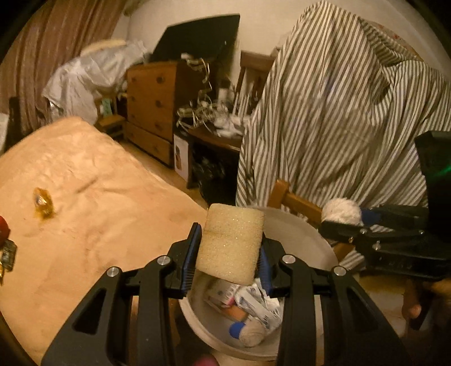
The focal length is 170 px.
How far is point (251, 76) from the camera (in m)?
1.022
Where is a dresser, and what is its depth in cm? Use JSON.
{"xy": [152, 101], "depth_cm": 116.3}
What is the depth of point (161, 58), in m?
1.203
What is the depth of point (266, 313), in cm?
28.9
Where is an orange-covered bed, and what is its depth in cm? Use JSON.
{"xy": [84, 203], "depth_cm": 26.1}
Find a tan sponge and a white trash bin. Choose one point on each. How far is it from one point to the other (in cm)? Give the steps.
Tan sponge: pixel (230, 242), depth ~ 9.4 cm
White trash bin: pixel (298, 238), depth ~ 29.7 cm
Offset across the image ~ 14.8 cm
Depth offset = 29.7 - 9.4 = 20.3 cm
Distance = sqrt(offset across the image**2 + depth offset**2) = sqrt(14.8**2 + 20.3**2) = 25.1 cm
